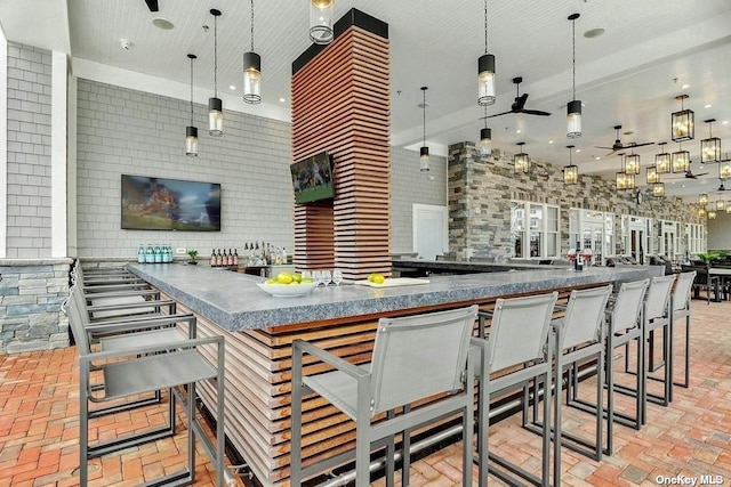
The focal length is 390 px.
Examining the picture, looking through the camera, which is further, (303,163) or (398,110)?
(398,110)

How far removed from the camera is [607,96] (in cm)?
686

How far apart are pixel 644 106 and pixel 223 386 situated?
339 inches

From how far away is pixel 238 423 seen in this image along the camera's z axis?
2.14m

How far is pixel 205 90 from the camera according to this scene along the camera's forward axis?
21.7ft

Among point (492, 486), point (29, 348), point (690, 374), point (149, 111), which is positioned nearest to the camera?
point (492, 486)

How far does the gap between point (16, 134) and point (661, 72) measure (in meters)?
8.74

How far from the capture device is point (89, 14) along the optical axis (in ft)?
15.0

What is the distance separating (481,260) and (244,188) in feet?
14.9

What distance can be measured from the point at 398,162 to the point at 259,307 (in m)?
8.33

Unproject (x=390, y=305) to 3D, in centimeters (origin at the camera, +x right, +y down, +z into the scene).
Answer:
(12, 30, 190)

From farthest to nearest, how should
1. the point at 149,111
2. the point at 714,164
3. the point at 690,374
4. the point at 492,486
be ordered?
the point at 714,164 → the point at 149,111 → the point at 690,374 → the point at 492,486

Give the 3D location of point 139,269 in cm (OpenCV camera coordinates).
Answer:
(-250, 29, 435)

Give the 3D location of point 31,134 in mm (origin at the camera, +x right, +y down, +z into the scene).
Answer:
(-4022, -1320, 4727)

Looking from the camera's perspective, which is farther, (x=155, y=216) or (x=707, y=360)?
(x=155, y=216)

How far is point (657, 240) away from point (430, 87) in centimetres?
1579

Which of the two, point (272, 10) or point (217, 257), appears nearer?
point (272, 10)

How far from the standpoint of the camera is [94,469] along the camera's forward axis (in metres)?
2.28

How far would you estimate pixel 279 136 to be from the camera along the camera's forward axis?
7488mm

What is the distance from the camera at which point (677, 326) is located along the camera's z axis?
5766 mm

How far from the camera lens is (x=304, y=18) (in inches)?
183

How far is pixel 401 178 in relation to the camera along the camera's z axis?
31.3 ft

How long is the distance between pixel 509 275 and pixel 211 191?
17.2ft
